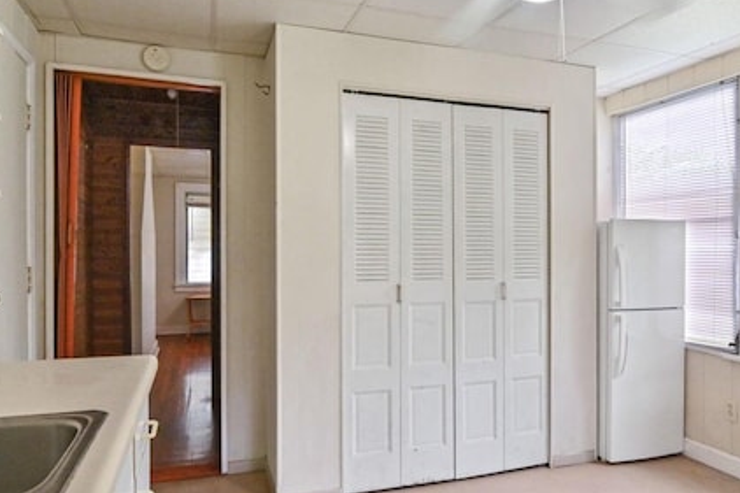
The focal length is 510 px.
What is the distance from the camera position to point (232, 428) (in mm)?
3085

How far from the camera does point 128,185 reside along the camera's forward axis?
3369 mm

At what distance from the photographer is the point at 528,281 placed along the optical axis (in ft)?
10.2

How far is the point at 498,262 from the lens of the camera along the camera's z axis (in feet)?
9.96

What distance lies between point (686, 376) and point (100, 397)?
347cm

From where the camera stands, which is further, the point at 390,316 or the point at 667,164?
the point at 667,164

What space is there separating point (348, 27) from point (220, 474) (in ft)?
8.72

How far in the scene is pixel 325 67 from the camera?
271 cm

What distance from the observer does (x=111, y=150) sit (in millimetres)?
3258

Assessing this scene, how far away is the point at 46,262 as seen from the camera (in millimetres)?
2819

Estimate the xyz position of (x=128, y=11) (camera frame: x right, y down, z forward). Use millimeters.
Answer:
(-1202, -1177, 2546)

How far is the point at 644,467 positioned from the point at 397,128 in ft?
8.37

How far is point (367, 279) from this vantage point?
2.79m

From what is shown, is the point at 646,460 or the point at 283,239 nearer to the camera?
the point at 283,239

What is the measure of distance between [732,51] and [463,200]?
6.21 ft

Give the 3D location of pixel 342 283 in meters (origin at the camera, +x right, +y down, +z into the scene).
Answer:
(-0.14, 0.20, 2.74)

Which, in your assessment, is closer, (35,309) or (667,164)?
(35,309)

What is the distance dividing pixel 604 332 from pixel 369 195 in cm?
175

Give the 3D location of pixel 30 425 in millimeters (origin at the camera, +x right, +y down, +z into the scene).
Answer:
(-728, 384, 1115)

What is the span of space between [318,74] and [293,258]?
990 millimetres

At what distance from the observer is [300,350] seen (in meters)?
2.67
